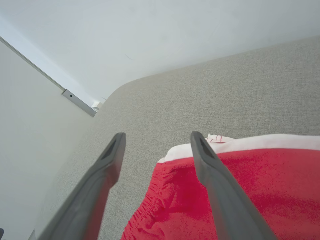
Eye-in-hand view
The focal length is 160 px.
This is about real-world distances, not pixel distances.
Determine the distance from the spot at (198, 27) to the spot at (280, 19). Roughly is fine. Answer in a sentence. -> The distance from the spot at (198, 27) to the spot at (280, 19) is 186 mm.
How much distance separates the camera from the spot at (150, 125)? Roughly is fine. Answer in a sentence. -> Seen from the camera, the spot at (150, 125) lies at a depth of 328 mm.
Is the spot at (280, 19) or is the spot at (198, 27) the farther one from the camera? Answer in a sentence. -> As for the spot at (280, 19) and the spot at (198, 27), the farther away is the spot at (198, 27).
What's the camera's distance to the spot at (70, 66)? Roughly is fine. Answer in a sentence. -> The estimated depth of the spot at (70, 66) from the camera is 866 mm.
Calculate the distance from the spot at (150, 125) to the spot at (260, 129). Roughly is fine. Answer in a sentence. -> The spot at (260, 129) lies at a distance from the spot at (150, 125) of about 198 mm.
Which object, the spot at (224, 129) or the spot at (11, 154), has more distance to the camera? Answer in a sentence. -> Of the spot at (224, 129) and the spot at (11, 154), the one with the larger depth is the spot at (11, 154).
